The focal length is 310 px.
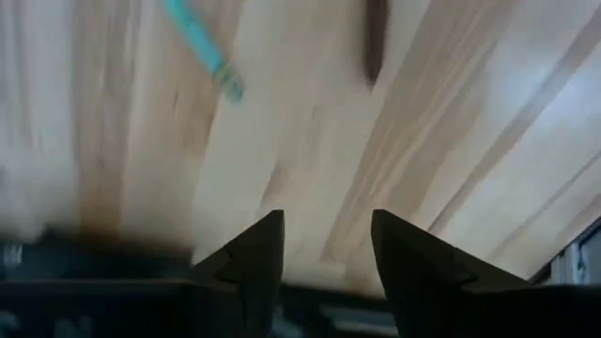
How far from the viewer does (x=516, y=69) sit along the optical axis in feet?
0.595

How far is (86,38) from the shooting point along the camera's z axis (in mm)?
148

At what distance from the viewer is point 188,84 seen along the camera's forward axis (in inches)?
6.54

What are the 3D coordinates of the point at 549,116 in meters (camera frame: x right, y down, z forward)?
(0.167, -0.037, 0.203)

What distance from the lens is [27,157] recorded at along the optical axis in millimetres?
179

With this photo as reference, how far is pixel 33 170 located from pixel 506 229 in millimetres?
356

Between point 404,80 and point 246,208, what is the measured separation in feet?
0.441

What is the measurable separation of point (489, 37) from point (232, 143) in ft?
0.528

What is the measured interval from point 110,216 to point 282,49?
0.535ft

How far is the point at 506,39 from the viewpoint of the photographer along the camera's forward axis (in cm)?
17.1

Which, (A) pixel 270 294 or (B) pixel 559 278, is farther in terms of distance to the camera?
(B) pixel 559 278

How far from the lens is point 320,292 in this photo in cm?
27.4

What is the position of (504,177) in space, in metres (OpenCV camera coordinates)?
(0.154, 0.005, 0.229)

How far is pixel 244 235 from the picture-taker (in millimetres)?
83

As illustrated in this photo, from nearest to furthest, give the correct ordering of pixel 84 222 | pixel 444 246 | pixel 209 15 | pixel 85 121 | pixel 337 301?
pixel 444 246, pixel 209 15, pixel 85 121, pixel 84 222, pixel 337 301

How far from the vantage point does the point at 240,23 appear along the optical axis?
15.2 centimetres

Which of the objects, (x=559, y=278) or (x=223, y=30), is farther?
(x=559, y=278)

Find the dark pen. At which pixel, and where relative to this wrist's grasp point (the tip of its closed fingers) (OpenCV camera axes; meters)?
(374, 42), offset (0.029, -0.089, 0.055)
